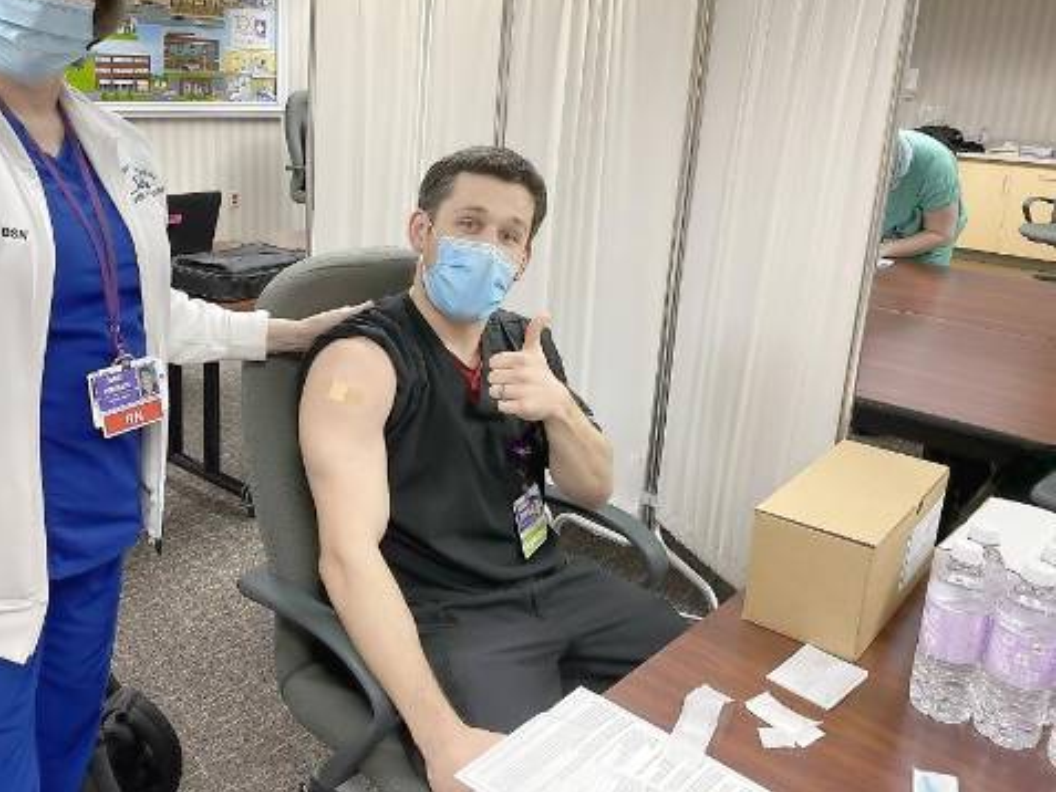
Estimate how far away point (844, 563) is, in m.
1.21
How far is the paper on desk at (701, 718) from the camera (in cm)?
103.0
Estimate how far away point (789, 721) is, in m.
1.04
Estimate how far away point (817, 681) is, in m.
1.12
